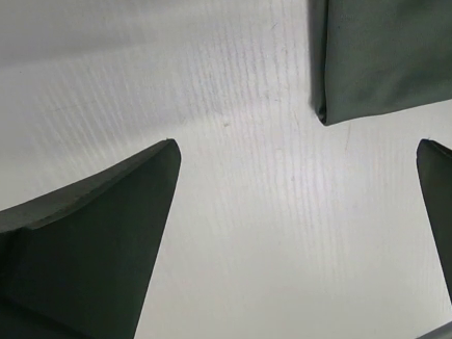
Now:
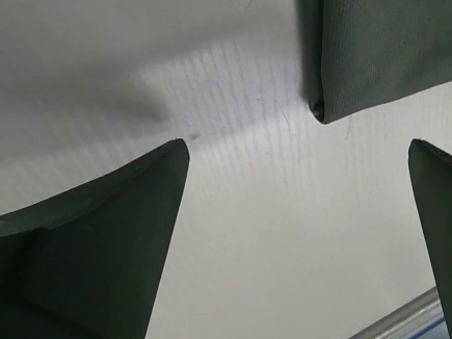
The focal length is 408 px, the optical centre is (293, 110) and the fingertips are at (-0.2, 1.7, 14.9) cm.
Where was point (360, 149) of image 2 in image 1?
[357, 157]
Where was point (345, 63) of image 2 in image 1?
[343, 77]
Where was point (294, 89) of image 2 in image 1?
[304, 98]
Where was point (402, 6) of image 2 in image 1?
[388, 37]
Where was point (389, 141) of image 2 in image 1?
[382, 155]
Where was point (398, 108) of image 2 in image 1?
[389, 126]
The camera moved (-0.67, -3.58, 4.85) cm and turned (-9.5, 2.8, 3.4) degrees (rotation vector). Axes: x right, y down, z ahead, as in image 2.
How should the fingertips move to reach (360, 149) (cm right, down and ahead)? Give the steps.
Match in image 1: (357, 157)
Lens distortion: small
Without the rotation = (357, 157) rotated by (9.5, -2.8, -3.4) degrees = (337, 86)
Disparity in y = 86 − 149 = -63 px
Pixels from centre = 86 − 110 = -24 px
Depth = (focal length × move down − pixels from centre × move ahead) / disparity = (408 × (-3.58) − (-24) × 4.85) / (-63) = (-1460.64 − (-116.4)) / (-63) = -1344.24 / (-63) = 21.3 cm
Right of the camera = (x − centre x) × depth / focal length = (360 − 293) × 21.3 / 408 = 3.5 cm
Down from the camera = (y − centre y) × depth / focal length = (149 − 110) × 21.3 / 408 = 2.0 cm
Offset = (right, down, depth) − fingertips = (3.5, 2.0, 21.3) − (-0.2, 1.7, 14.9) = (3.7, 0.3, 6.4) cm
Between the fingers? no
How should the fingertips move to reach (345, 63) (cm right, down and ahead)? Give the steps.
Match in image 1: (343, 77)
Lens distortion: small
Without the rotation = (343, 77) rotated by (9.5, -2.8, -3.4) degrees = (320, 5)
Disparity in y = 5 − 63 = -58 px
Pixels from centre = 5 − 110 = -105 px
Depth = (focal length × move down − pixels from centre × move ahead) / disparity = (408 × (-3.58) − (-105) × 4.85) / (-58) = (-1460.64 − (-509.25)) / (-58) = -951.39 / (-58) = 16.4 cm
Right of the camera = (x − centre x) × depth / focal length = (345 − 293) × 16.4 / 408 = 2.1 cm
Down from the camera = (y − centre y) × depth / focal length = (63 − 110) × 16.4 / 408 = -1.9 cm
Offset = (right, down, depth) − fingertips = (2.1, -1.9, 16.4) − (-0.2, 1.7, 14.9) = (2.3, -3.6, 1.5) cm
Between the fingers? no
